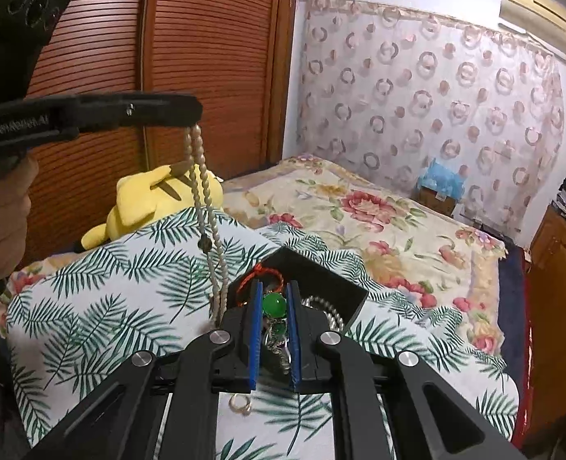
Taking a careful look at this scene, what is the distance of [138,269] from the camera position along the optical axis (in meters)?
0.345

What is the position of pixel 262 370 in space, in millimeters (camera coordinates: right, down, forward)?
(-21, 152, 243)

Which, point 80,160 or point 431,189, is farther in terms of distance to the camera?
point 431,189

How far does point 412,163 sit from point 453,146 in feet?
1.279

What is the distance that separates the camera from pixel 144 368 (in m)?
0.060

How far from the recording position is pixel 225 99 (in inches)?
40.81

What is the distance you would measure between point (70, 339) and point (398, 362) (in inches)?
14.42

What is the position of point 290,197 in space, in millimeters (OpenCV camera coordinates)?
(33, -144, 1128)

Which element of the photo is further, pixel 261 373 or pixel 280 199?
pixel 280 199

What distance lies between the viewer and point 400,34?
1355mm

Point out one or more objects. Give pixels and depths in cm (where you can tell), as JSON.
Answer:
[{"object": "open black box", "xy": [317, 274], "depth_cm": 31.2}, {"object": "red cord bracelet", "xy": [253, 278]}, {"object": "louvred wardrobe", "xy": [201, 32], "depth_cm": 75.3}, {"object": "bead necklace", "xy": [201, 192]}, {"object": "floral bedspread", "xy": [378, 217], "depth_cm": 110.2}, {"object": "green-stone necklace", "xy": [274, 305]}]

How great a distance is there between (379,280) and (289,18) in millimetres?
2133

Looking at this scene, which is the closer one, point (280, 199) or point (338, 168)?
point (280, 199)

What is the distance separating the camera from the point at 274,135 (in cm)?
152.0

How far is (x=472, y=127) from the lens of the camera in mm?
1380

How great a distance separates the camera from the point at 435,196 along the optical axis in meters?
1.573

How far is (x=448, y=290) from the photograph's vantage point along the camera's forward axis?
72.8 cm

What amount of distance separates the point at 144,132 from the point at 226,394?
2.984 feet
